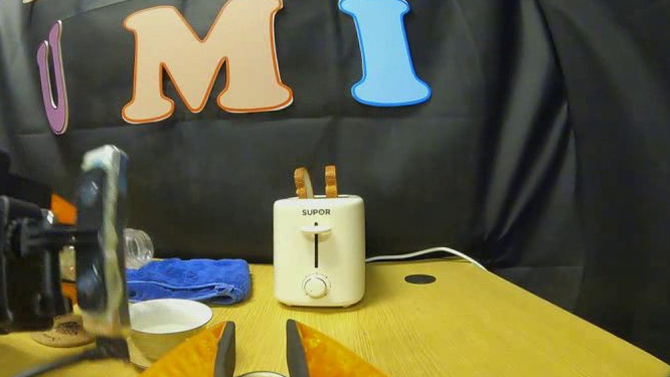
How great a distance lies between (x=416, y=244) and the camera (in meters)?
0.656

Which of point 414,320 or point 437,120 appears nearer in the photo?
point 414,320

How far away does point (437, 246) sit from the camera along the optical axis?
65.6 centimetres

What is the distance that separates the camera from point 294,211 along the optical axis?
416mm

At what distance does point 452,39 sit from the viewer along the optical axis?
24.12 inches

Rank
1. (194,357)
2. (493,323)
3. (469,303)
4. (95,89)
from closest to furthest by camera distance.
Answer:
(194,357) < (493,323) < (469,303) < (95,89)

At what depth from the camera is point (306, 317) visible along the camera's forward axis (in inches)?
15.46

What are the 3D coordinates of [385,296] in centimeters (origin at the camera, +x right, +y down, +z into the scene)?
(8.5, 18.6, 46.9)

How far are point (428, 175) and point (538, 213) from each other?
302 mm

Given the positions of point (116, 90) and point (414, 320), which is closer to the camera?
point (414, 320)

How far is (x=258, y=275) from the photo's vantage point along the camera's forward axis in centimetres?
57.7

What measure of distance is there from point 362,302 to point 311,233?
152 millimetres

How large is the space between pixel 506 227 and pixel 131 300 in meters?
0.739

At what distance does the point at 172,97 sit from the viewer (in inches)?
22.84

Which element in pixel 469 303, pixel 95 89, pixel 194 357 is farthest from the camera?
pixel 95 89

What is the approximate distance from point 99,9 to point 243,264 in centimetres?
83.4

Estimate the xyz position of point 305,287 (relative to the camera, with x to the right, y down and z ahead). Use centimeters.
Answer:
(-3.4, 14.6, 40.0)

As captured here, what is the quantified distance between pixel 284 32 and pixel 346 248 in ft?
1.664

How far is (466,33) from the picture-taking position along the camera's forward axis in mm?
612

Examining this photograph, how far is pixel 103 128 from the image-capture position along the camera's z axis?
58.0cm

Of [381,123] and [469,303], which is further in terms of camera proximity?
[381,123]

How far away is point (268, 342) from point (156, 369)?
26.4 centimetres

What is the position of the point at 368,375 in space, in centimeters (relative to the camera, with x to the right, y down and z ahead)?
(1.6, 7.3, 9.4)
